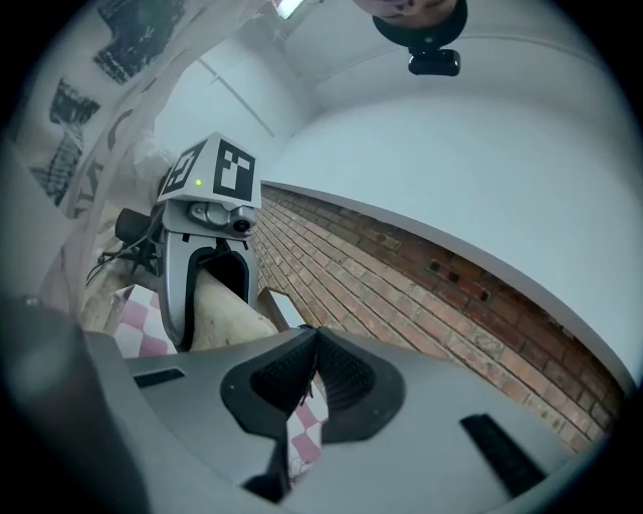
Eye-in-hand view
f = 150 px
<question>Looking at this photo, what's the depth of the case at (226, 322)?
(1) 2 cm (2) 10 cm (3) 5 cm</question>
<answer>(2)</answer>
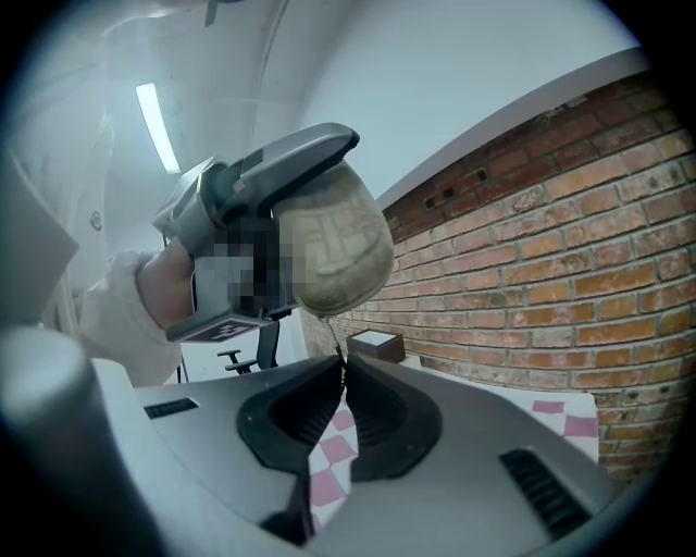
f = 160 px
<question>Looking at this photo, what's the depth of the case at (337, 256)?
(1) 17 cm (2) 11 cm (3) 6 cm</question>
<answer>(2)</answer>
